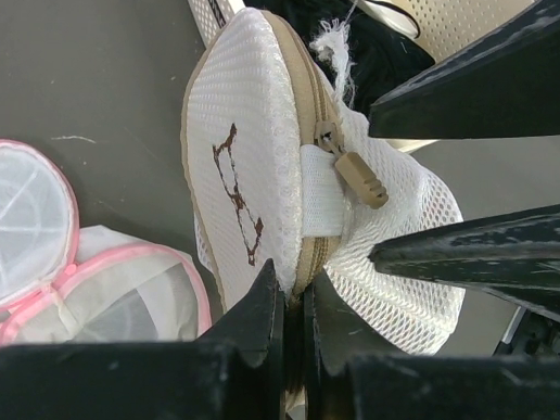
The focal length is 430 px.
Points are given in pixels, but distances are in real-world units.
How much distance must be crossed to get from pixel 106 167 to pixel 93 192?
28 millimetres

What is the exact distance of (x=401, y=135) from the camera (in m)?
0.118

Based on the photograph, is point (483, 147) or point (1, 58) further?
point (483, 147)

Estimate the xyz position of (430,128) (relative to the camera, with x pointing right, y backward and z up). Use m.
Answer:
(0.041, -0.114, 0.022)

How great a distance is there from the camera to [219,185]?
0.153 meters

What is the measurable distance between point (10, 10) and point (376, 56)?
0.380 metres

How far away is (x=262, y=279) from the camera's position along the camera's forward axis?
0.375 feet

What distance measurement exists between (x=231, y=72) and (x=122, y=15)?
15.87 inches

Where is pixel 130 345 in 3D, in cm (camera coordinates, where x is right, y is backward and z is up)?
(-1.2, -3.5, -1.1)

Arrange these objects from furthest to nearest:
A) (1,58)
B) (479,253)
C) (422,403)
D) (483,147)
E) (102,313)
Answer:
(483,147)
(1,58)
(102,313)
(479,253)
(422,403)

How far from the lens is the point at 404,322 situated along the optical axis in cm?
18.3

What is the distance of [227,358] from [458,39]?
509 millimetres

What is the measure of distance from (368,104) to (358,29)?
0.084 metres

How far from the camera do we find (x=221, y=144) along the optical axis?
0.147m

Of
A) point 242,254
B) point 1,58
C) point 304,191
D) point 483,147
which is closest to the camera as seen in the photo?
point 304,191

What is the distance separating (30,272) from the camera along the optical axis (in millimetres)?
371

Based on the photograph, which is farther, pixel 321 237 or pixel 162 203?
pixel 162 203

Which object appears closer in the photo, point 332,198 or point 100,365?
point 100,365

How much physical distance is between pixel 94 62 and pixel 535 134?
0.453m

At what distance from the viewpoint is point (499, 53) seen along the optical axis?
91 millimetres

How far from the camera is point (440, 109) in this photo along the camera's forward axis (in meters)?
0.107

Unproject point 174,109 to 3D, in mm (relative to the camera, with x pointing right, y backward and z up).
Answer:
(-114, -460, 109)

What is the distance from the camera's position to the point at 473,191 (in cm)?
51.5
